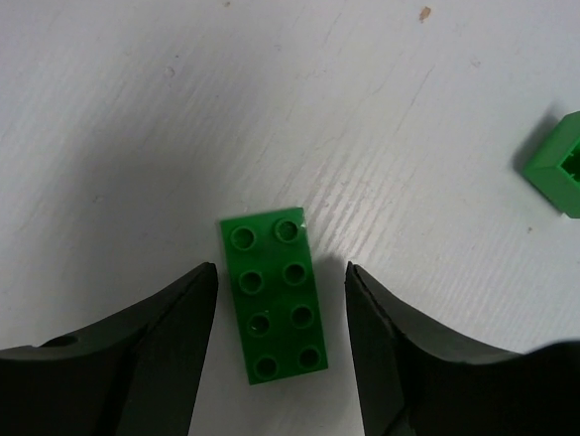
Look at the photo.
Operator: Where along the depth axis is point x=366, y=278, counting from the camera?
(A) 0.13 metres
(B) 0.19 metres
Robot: (A)
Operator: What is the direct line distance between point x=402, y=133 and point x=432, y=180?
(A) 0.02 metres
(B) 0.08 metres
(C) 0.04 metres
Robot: (A)
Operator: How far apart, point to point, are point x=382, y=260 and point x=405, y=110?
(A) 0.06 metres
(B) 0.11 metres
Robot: (A)
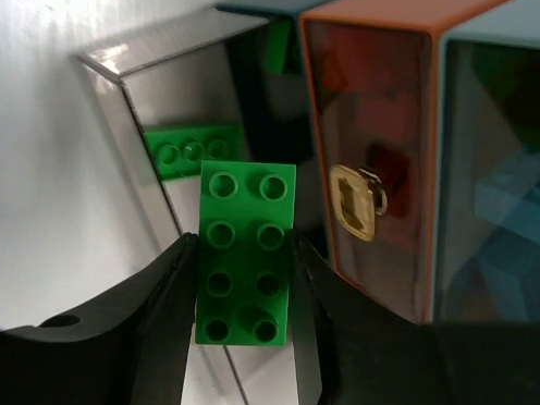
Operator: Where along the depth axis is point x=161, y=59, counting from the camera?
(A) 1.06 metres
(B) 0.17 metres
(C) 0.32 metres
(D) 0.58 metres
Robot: (B)
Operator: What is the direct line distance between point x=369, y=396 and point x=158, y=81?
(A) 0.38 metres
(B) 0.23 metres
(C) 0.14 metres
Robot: (B)
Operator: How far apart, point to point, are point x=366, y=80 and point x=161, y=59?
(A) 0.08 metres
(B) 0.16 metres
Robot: (A)
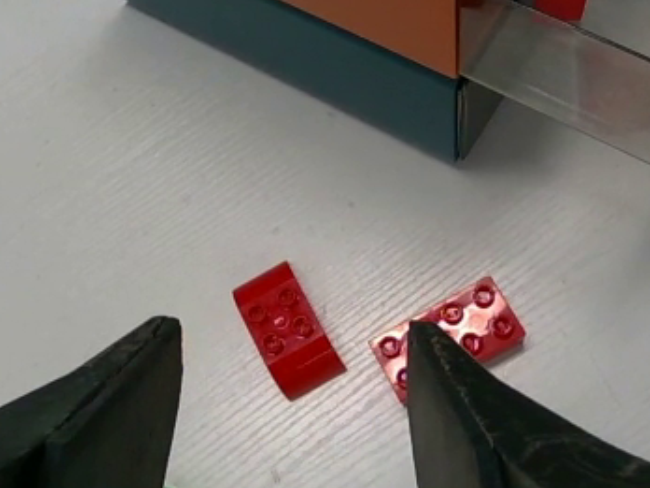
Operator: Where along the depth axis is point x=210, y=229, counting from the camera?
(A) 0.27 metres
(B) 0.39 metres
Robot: (B)
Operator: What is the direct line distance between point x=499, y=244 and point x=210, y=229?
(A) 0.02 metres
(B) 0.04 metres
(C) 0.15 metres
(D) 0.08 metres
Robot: (C)
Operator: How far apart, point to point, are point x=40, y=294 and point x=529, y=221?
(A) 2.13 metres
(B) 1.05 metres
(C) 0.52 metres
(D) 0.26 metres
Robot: (D)
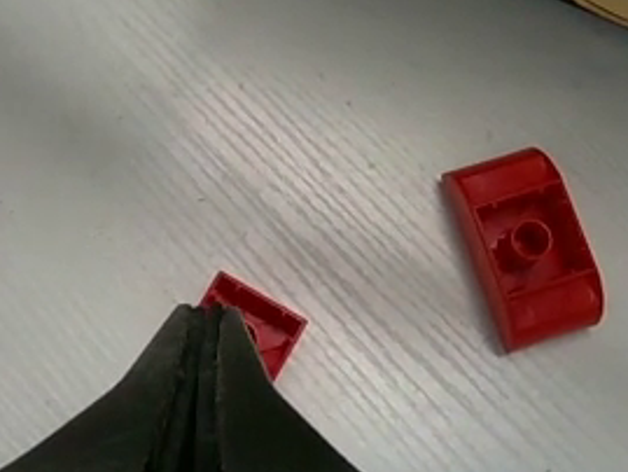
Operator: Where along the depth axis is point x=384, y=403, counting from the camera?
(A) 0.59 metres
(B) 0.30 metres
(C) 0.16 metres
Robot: (B)
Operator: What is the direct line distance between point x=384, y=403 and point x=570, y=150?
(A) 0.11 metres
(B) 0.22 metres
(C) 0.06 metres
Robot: (A)
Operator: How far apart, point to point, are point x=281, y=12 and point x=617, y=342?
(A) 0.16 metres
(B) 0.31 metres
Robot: (A)
